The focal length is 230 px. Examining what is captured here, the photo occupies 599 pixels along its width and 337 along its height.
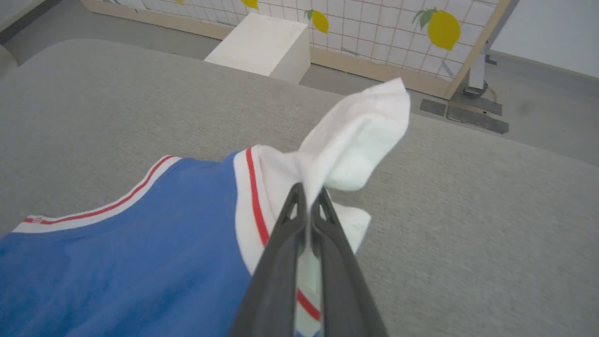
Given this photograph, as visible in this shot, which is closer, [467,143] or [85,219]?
[85,219]

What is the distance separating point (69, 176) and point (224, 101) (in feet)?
0.60

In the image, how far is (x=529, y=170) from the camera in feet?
0.71

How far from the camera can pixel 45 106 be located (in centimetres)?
29.9

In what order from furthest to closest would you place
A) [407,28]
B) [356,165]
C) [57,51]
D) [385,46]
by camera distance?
1. [385,46]
2. [407,28]
3. [57,51]
4. [356,165]

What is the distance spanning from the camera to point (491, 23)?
19.67 inches

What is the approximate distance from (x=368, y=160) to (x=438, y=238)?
0.12 meters

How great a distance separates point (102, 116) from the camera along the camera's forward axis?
0.910 ft

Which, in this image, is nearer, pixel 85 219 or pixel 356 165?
pixel 356 165

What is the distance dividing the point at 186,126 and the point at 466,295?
302 millimetres

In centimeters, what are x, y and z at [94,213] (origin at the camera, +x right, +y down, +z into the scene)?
(-19.3, 4.4, 21.0)

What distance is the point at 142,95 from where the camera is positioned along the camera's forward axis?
0.960ft

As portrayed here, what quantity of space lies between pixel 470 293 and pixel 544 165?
0.16 meters

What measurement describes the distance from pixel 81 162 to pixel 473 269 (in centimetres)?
38.9

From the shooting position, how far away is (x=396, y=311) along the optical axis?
163mm

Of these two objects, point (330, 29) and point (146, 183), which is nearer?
point (146, 183)

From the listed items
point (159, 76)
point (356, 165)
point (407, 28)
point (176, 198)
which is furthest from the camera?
point (407, 28)

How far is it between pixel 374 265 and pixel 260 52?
25.91 inches

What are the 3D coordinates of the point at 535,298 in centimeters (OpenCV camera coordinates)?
(17.4, 9.8, 16.2)

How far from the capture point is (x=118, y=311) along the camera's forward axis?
154mm

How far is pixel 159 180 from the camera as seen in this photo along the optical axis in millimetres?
212

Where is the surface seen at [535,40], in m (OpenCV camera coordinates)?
(0.667, -0.359, 0.622)

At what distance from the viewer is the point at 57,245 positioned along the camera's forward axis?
18.6 cm
